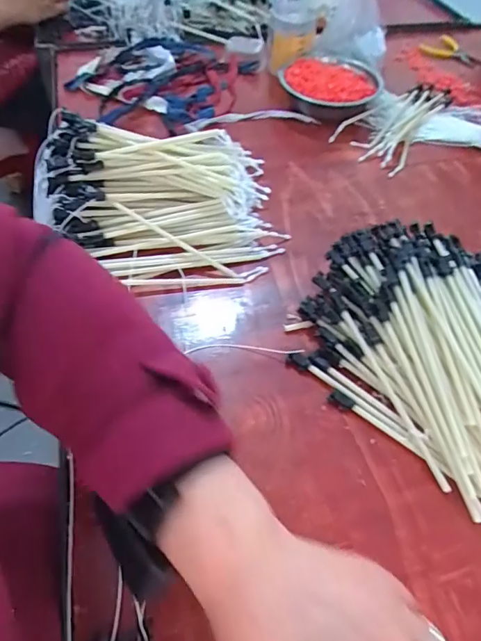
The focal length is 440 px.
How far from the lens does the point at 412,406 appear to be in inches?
15.54

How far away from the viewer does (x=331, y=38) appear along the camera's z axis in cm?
84.6

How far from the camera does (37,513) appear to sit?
361mm

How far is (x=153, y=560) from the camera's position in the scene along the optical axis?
9.64 inches

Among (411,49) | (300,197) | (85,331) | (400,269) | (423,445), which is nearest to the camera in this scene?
(85,331)

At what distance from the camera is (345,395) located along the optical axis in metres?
0.406

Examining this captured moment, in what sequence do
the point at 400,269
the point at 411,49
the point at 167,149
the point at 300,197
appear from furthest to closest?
the point at 411,49
the point at 300,197
the point at 167,149
the point at 400,269

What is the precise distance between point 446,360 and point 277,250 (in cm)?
22.6

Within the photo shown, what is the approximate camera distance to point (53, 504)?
1.279ft

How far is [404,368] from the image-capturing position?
0.404 m

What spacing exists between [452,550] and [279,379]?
19.3 cm

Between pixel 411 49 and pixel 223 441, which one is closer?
pixel 223 441

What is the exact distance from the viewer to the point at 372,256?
1.511ft

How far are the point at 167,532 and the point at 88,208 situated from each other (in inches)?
15.01

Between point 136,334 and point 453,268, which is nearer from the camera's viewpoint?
point 136,334

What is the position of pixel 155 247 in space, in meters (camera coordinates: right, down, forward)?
(-0.097, -0.084, 0.503)

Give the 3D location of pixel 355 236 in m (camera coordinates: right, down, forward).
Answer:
(0.125, -0.091, 0.477)

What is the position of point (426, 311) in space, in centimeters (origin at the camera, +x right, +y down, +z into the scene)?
(17.6, -0.8, 41.7)

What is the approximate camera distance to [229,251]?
516mm

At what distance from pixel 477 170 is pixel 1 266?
2.136 feet

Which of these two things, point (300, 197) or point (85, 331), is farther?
point (300, 197)

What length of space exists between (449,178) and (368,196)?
0.139 metres

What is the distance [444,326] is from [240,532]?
29.0 centimetres
